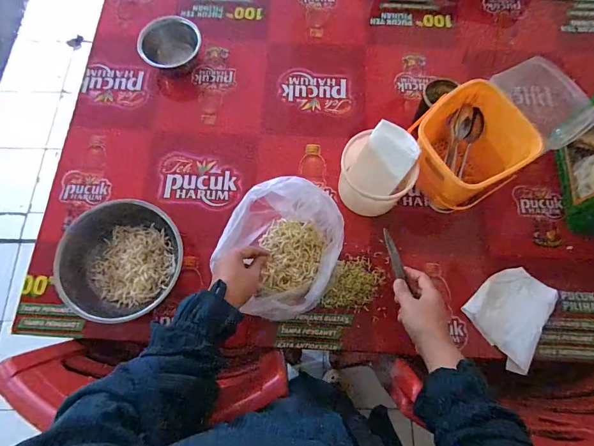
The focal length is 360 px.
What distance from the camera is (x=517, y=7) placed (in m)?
0.836

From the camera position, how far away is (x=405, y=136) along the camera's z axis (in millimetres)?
576

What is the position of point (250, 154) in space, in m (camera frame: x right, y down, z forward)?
(-0.093, -0.136, 0.707)

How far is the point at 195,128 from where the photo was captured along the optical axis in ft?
2.378

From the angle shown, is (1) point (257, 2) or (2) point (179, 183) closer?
(2) point (179, 183)

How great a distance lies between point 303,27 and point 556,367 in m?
0.837

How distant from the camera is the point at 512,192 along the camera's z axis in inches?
27.21

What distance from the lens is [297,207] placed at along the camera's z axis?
60.1cm

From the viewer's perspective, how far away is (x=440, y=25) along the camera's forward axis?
2.633ft

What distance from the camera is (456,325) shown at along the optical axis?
60.7 centimetres

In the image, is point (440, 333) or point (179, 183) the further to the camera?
point (179, 183)

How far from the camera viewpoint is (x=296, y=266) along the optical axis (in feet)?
1.995

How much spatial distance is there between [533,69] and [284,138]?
0.474 metres

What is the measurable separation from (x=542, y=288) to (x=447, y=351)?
27.7 centimetres

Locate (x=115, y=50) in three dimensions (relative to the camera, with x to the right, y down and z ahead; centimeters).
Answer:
(-39.2, -37.4, 77.1)

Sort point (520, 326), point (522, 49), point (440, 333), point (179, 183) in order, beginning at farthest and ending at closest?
point (522, 49), point (179, 183), point (520, 326), point (440, 333)

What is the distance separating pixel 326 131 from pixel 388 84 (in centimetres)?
17.3

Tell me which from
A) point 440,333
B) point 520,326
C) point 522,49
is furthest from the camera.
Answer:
point 522,49

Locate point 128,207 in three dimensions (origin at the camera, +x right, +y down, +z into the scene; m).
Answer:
(-0.309, -0.029, 0.651)

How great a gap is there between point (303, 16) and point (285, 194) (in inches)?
19.07

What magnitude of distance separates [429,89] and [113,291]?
2.170 ft

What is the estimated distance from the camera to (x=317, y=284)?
0.586m
